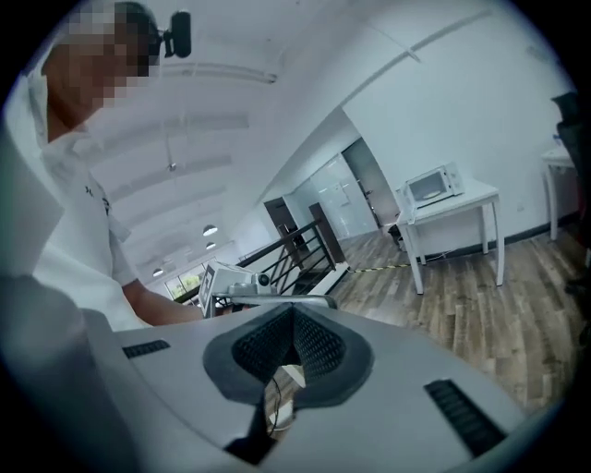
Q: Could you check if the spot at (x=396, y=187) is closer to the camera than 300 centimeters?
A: Yes
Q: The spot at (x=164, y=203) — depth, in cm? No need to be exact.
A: 321 centimeters
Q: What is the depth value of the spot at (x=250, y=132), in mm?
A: 2760 millimeters
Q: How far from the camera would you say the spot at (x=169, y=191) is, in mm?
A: 2993 millimeters
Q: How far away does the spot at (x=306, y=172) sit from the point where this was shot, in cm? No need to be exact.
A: 449 centimeters
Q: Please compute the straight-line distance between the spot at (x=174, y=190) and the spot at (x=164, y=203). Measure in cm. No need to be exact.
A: 59 centimeters
